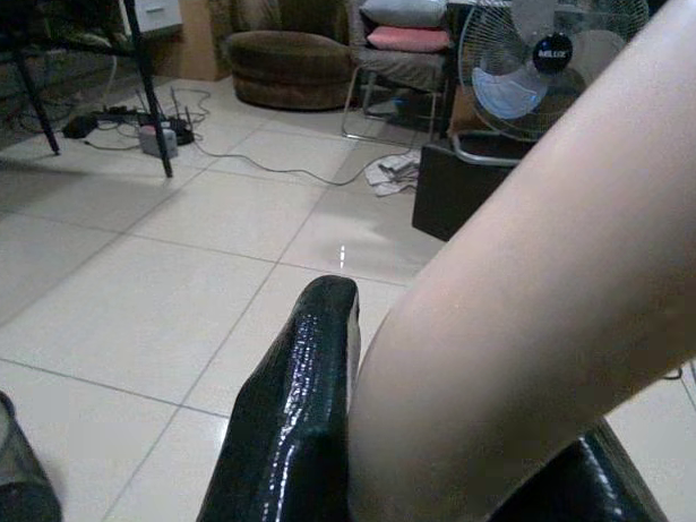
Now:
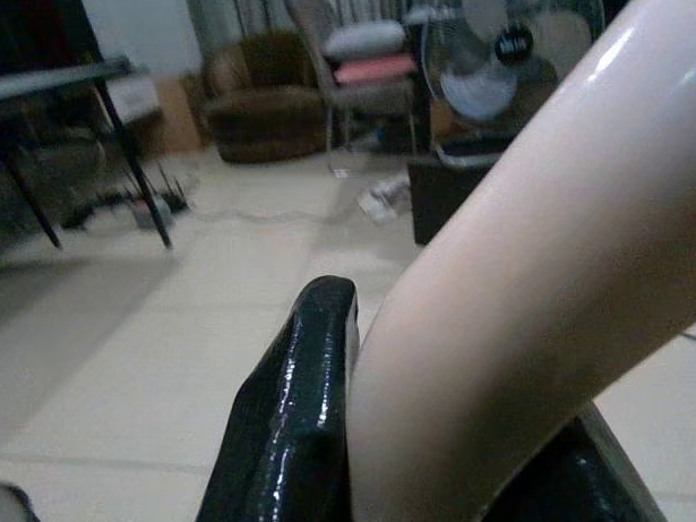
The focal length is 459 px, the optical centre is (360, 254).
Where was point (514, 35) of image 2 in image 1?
[555, 44]
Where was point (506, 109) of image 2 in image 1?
[529, 117]
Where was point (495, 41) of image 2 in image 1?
[535, 45]
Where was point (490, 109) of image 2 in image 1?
[514, 114]
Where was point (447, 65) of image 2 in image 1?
[482, 57]
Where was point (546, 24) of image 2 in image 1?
[588, 39]
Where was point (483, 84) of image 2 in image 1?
[513, 87]
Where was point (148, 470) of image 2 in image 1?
[123, 393]
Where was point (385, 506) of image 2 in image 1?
moved
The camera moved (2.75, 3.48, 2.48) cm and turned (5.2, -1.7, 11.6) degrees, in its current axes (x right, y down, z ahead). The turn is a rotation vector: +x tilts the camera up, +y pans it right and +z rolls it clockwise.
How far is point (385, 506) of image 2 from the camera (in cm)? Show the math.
In image 1: it moved, so can't triangulate
Depth by eye ≈ 5.8 cm
